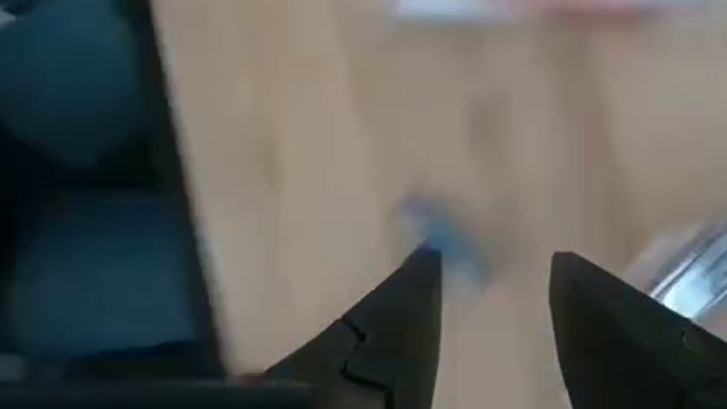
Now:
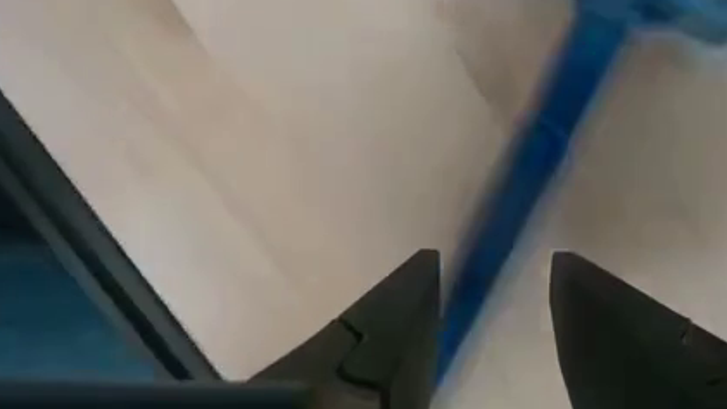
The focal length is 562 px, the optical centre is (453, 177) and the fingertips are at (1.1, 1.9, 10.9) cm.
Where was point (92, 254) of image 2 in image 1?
[194, 249]
